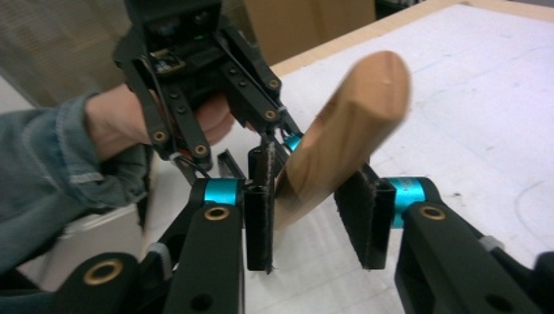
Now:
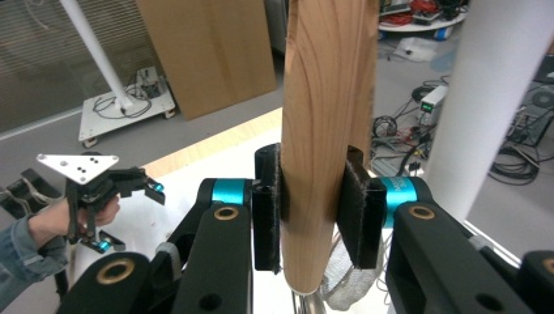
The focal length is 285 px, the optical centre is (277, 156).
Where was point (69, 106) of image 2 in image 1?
hidden
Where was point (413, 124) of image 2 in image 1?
out of view
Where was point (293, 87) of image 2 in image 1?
moved
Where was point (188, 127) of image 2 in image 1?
hidden
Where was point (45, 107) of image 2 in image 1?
hidden
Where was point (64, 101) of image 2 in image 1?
hidden
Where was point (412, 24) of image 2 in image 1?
out of view
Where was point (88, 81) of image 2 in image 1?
hidden
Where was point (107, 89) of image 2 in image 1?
hidden
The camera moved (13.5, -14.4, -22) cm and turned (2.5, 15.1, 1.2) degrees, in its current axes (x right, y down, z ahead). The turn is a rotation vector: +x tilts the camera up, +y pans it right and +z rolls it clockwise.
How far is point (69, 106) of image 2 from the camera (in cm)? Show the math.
Match in image 1: hidden, so can't triangulate
Depth by eye ≈ 235.4 cm
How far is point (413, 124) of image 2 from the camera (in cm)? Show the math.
Match in image 1: out of view, so can't triangulate
Depth by eye ≈ 166.7 cm
